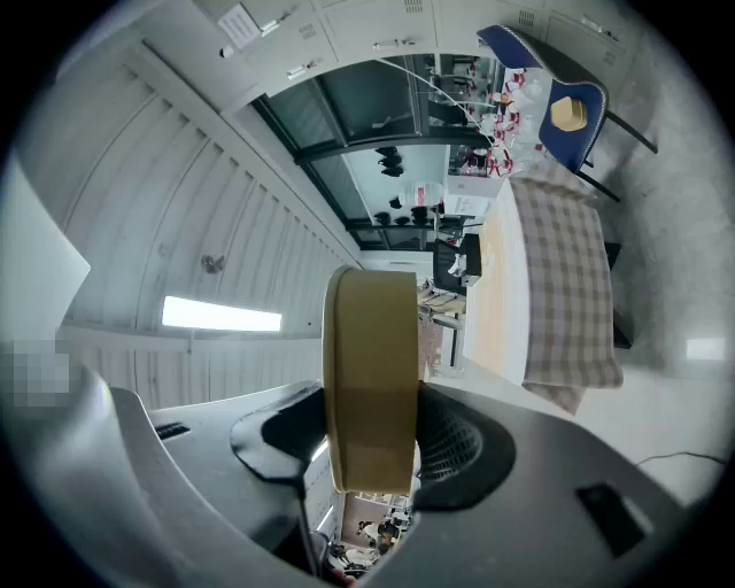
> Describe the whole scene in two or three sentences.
A gripper with black fingertips holds a tan object in the middle of a wide fisheye view of a room. The view appears turned sideways, with a white ribbed ceiling or wall panel on the left and a table with a checkered cloth on the right. A dark blue chair with a tan object on it, dark-framed windows and pale cabinets are also in view.
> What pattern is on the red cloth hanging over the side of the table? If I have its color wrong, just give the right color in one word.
Beige
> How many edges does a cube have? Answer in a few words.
Twelve edges
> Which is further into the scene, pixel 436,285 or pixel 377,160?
pixel 377,160
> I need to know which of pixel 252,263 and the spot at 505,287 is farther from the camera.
pixel 252,263
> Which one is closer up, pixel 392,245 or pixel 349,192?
pixel 349,192
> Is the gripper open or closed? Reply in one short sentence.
The gripper is closed around a tan object.
